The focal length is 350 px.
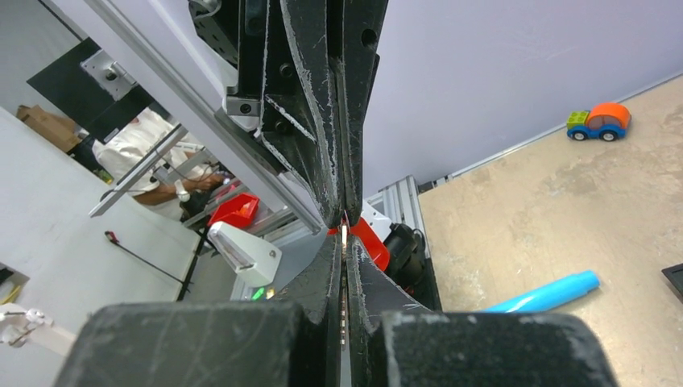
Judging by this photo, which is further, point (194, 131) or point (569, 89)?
point (194, 131)

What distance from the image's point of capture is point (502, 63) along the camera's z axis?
2.328 feet

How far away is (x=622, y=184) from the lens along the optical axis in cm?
58.4

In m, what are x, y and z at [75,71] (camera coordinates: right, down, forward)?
(-0.743, -0.345, 0.941)

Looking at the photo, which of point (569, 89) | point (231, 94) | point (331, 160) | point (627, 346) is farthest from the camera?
point (569, 89)

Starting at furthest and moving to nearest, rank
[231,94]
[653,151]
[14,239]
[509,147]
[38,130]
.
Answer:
[38,130] → [14,239] → [509,147] → [653,151] → [231,94]

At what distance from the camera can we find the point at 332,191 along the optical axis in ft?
0.459

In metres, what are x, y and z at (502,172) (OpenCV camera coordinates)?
(0.333, -0.057, 0.752)

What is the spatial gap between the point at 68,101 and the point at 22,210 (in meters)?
1.698

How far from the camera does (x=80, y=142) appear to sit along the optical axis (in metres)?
2.583

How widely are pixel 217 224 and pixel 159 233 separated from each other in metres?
2.432

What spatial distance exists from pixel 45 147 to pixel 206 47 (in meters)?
2.421

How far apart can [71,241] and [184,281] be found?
90.4cm

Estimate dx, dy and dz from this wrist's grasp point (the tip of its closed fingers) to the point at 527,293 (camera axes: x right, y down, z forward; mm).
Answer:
(273, 116, 375)

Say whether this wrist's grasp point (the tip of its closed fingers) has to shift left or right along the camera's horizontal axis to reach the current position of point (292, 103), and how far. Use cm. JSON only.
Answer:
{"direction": "left", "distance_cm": 2.6}

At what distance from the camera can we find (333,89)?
14.6cm

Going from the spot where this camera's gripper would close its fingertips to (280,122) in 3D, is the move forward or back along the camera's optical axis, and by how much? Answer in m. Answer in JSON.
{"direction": "forward", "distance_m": 0.037}

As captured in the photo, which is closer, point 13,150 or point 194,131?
point 194,131

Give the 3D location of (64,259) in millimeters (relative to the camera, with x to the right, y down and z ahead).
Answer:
(-1790, 383, 2178)

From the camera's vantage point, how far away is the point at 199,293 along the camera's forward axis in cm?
272.9

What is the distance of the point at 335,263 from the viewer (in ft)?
0.349

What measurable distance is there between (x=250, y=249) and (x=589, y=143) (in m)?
0.797

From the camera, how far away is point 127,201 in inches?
110.04

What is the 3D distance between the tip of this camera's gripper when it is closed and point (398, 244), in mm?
456

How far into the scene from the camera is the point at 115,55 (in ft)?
2.738

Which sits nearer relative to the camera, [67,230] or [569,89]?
[569,89]

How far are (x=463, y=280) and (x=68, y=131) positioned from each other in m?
3.015
